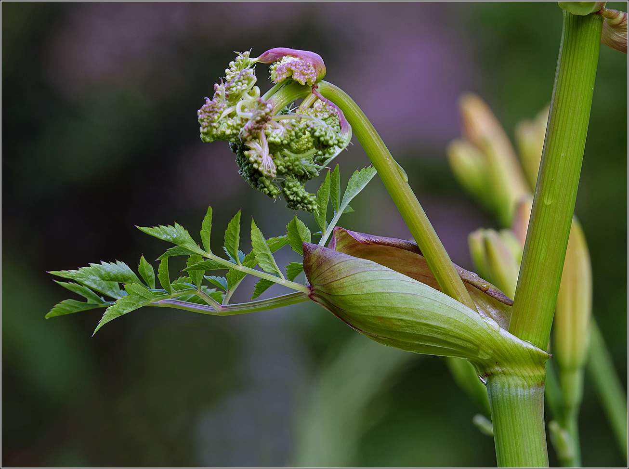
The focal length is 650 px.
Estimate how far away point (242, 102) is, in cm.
22.1
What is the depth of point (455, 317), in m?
0.228
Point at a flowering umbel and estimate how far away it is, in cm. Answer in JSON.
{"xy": [276, 125], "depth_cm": 21.9}
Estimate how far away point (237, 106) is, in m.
0.219
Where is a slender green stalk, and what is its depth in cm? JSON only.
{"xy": [556, 180], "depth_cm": 22.6}
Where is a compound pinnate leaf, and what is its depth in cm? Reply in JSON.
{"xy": [132, 300], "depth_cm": 24.9}
